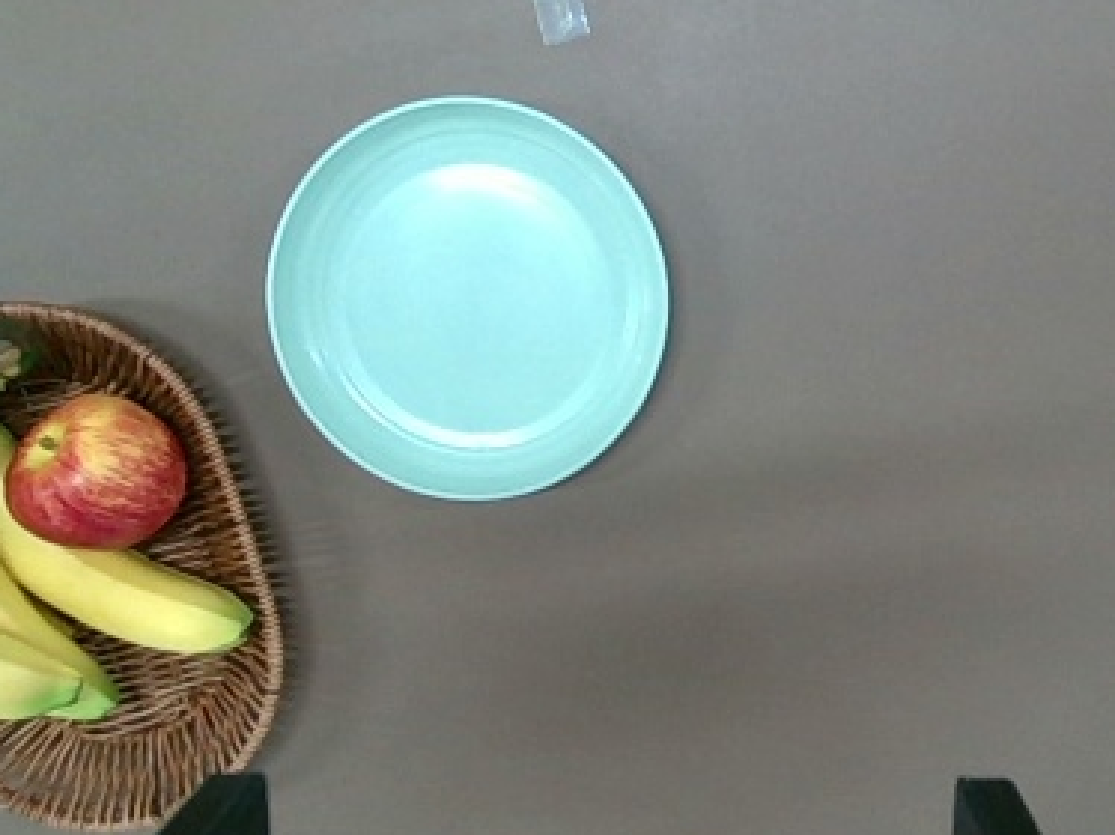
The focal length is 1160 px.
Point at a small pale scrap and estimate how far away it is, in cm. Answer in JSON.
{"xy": [556, 1], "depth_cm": 56.9}
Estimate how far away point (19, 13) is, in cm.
57.5
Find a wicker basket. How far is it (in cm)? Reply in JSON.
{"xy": [192, 717], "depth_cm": 61.1}
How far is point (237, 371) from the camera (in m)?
0.596
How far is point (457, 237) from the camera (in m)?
0.580
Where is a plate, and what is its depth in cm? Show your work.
Pixel: (463, 260)
Edge pixels: (468, 99), (468, 499)
Apparent span = 499 - 99 = 400 px
Real span: about 19.7 cm
Depth = focal length * real span / apparent span = 1160 * 19.7 / 400 = 57.1 cm
